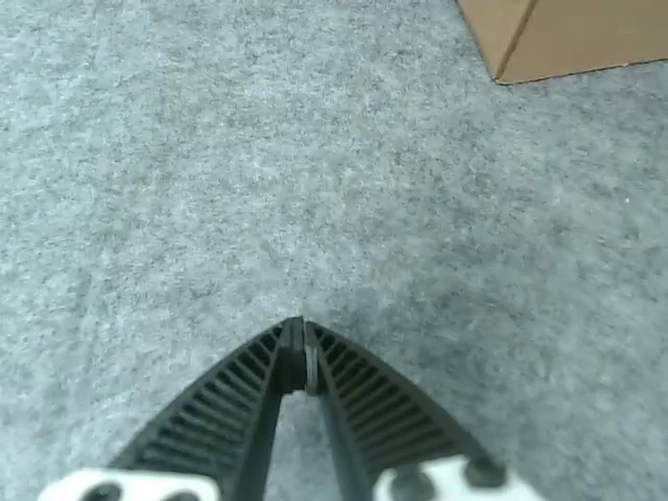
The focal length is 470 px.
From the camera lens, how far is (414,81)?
222 millimetres

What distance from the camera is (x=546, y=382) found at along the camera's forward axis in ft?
0.553

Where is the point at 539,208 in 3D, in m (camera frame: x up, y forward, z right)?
(0.018, 0.197, 0.086)

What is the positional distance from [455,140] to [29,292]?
18.1cm

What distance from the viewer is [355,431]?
89mm

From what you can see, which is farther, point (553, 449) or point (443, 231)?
point (443, 231)

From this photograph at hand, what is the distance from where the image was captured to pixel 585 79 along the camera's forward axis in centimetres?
22.7

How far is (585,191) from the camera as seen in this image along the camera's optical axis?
20.1 cm

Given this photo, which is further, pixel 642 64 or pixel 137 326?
pixel 642 64

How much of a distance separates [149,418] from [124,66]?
0.156 metres

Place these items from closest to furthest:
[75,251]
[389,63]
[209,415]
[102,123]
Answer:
[209,415] < [75,251] < [102,123] < [389,63]

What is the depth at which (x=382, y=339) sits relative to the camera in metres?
0.172

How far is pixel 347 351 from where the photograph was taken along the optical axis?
0.115 m

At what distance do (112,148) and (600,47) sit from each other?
22.1 cm

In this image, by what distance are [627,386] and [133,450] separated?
0.545ft

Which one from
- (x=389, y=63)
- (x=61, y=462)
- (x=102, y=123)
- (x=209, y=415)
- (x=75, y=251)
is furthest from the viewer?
(x=389, y=63)

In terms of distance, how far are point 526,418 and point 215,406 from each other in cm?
11.6

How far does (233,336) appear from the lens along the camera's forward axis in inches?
6.70

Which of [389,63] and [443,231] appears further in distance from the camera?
[389,63]

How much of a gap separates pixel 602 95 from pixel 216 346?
0.208 meters

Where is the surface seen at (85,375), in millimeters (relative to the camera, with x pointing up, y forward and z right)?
(-43, 163, -85)

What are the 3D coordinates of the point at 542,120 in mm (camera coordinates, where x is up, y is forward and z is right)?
(60, 216, 96)

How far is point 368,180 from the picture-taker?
0.652 ft
